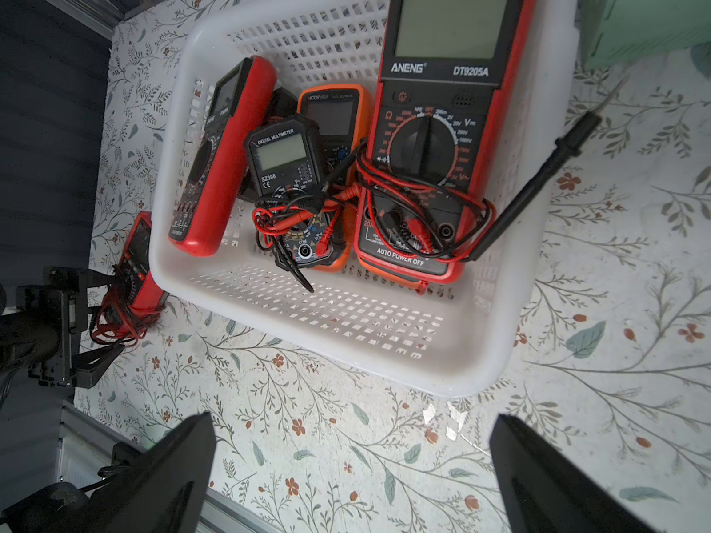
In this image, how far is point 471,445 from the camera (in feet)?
0.90

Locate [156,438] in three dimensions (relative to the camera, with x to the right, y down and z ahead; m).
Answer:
(-0.309, 0.249, 0.468)

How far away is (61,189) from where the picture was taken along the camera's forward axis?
0.58 metres

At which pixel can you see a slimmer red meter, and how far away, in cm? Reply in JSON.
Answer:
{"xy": [215, 161], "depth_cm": 27.9}

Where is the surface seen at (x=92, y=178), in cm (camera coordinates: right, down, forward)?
(-55.0, -17.1, 62.2)

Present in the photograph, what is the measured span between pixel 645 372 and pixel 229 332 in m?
0.43

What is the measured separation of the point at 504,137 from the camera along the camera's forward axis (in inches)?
7.76

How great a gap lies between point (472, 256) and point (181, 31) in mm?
605

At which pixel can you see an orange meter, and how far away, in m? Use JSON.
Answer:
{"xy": [334, 115], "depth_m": 0.302}

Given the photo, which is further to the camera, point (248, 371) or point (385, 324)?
point (248, 371)

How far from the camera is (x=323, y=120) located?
0.31 metres

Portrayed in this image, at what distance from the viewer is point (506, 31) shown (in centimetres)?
17.6

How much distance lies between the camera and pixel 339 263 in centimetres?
30.7

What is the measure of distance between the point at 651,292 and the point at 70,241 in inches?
34.82

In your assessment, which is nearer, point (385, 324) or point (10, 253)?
point (385, 324)

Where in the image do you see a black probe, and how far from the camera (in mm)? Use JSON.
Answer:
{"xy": [537, 180], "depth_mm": 150}

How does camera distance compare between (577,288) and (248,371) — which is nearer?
(577,288)

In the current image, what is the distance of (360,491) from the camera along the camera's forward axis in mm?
318

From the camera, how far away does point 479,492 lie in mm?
269

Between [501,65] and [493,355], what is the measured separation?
0.16m
